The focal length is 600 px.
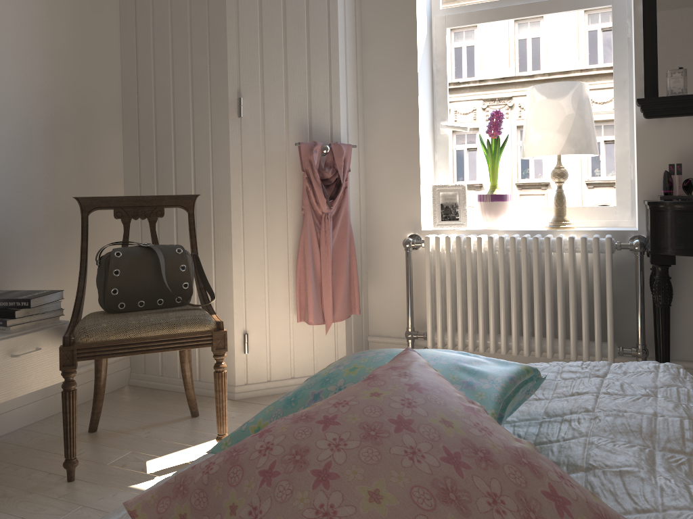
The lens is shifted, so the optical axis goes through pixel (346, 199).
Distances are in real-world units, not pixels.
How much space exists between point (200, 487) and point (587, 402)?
0.61 metres

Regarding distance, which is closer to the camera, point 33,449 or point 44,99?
point 33,449

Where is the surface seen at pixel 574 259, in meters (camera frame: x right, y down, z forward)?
(0.95, 0.25, 2.48)

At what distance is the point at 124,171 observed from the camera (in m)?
2.83

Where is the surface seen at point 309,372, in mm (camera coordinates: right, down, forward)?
(-167, 784, 2710)

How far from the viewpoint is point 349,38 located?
288 centimetres

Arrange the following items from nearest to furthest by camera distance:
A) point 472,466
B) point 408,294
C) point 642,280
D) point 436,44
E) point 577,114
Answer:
point 472,466 → point 642,280 → point 577,114 → point 408,294 → point 436,44

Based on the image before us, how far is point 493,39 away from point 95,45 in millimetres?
1899

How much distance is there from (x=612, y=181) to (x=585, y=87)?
48 centimetres

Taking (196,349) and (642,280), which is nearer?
(642,280)

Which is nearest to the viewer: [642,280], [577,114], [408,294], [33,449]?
[33,449]

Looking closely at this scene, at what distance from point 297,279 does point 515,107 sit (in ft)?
4.51

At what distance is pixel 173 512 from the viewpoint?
569mm

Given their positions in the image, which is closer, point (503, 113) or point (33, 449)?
point (33, 449)

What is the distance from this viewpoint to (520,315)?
2.65m

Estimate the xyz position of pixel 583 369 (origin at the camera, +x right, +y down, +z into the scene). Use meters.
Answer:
(0.43, 0.31, 1.08)

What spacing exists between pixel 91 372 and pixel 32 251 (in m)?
0.62

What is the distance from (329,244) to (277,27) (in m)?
1.00

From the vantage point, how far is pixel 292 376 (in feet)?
8.82

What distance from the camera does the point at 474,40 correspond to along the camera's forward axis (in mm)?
3045

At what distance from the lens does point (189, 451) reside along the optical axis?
206cm

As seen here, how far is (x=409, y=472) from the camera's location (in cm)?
49

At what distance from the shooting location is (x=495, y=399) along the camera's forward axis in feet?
2.48
